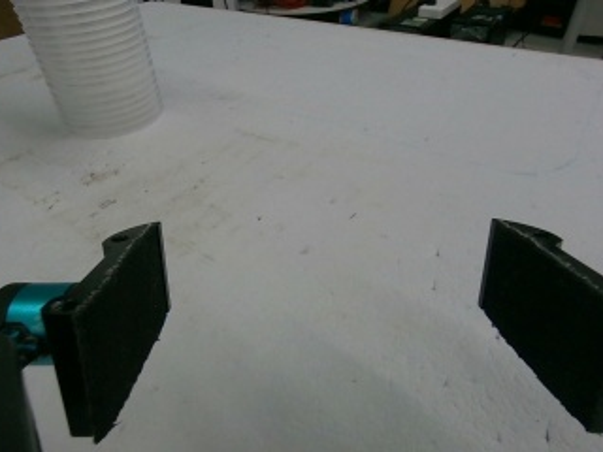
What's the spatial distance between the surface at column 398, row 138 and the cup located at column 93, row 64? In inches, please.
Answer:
7.4 inches
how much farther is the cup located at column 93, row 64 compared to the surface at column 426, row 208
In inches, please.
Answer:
Approximately 1.6 inches.
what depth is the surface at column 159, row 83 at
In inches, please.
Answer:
The surface at column 159, row 83 sits about 13.2 inches away.
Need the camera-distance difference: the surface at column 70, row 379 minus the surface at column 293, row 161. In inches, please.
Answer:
Looks like -6.8 inches.
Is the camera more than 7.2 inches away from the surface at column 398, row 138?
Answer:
yes
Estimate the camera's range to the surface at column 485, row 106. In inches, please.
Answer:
Close to 11.0 inches.
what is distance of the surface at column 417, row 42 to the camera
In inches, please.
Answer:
15.4 inches or so.
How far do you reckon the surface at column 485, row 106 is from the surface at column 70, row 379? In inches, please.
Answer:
11.4 inches
